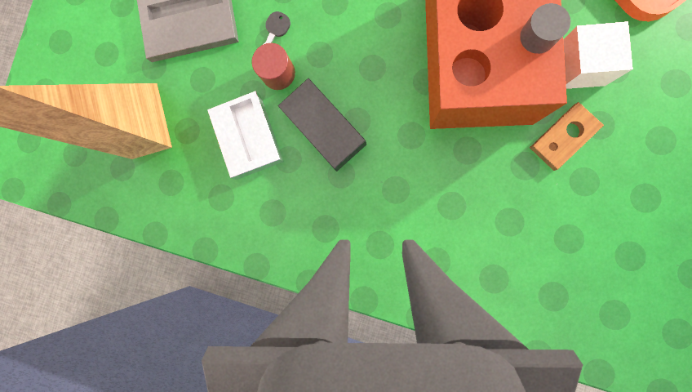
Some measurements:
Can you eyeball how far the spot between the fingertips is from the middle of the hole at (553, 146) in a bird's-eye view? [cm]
18.7cm
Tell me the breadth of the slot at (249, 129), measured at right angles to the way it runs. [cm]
2.3cm
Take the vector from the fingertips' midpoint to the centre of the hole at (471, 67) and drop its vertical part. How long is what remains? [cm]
15.9cm
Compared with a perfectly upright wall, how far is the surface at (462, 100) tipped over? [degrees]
90 deg
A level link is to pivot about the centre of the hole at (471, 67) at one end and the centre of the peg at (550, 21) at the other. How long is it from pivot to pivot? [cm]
5.9cm
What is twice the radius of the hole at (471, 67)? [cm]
3.1cm
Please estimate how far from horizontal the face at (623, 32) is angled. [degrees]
0 deg
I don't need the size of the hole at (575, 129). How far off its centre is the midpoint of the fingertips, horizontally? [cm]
21.3cm
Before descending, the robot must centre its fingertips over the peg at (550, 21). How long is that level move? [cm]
21.0cm
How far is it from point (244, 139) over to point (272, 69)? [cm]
7.7cm
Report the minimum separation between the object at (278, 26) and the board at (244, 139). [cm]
4.4cm
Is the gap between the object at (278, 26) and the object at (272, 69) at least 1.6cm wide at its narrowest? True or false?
false
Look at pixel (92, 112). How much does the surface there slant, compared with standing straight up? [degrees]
0 deg
